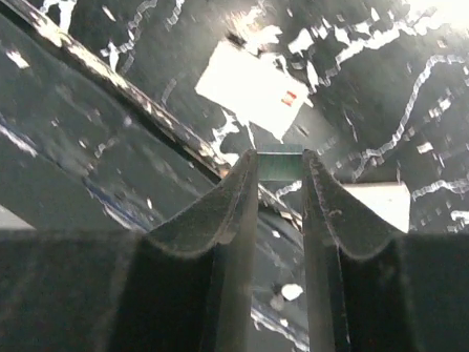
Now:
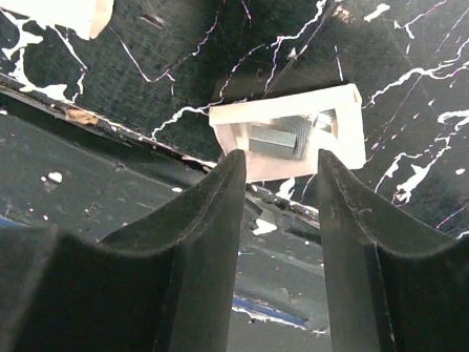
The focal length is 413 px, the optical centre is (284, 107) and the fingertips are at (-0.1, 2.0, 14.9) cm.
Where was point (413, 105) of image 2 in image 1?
[439, 206]
